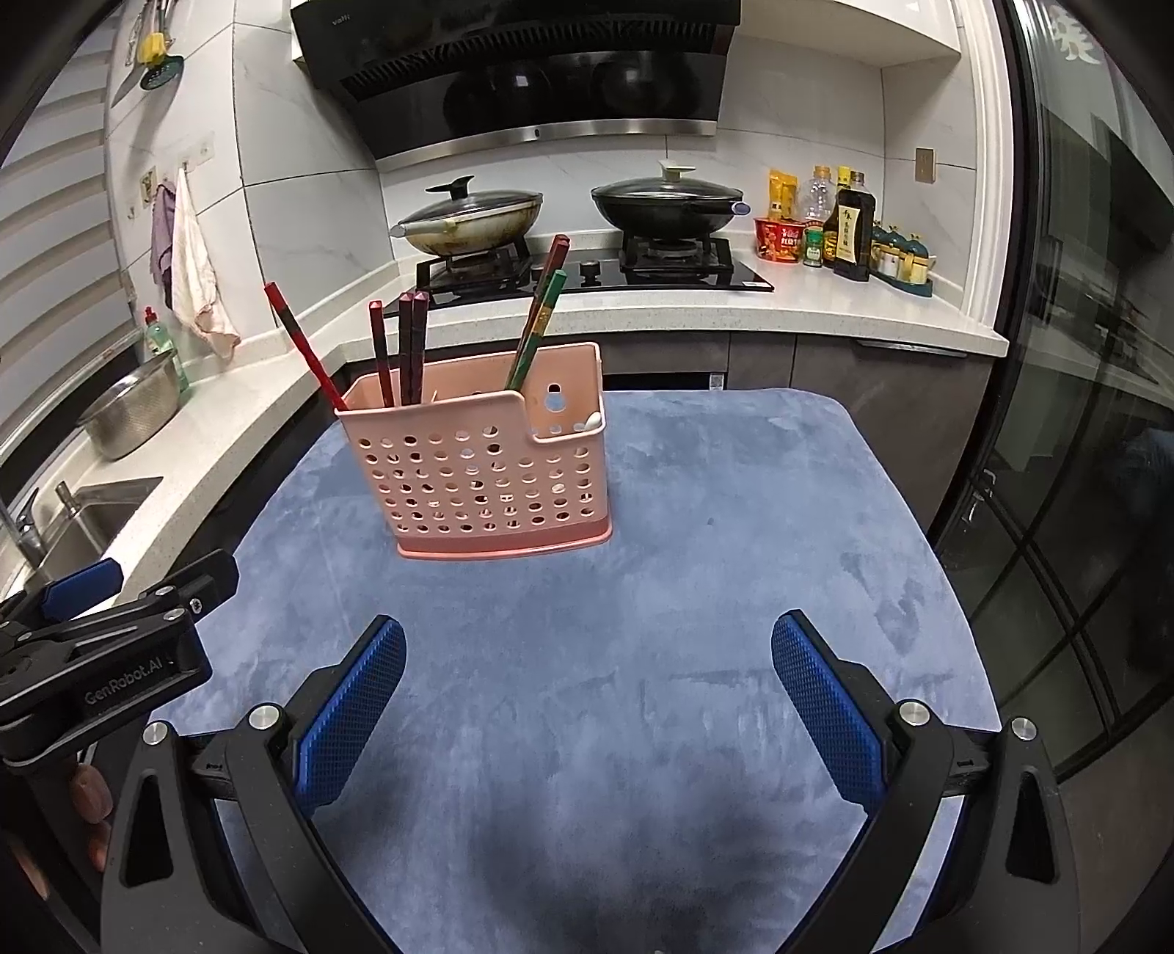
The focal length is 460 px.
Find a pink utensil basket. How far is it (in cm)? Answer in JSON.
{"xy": [483, 472], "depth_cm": 30.9}
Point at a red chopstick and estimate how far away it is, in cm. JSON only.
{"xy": [271, 289], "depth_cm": 21.2}
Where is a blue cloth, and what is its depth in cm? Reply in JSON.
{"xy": [588, 763], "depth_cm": 23.3}
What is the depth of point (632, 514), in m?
0.39
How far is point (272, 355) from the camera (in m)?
0.70
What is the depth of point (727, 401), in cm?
52.2
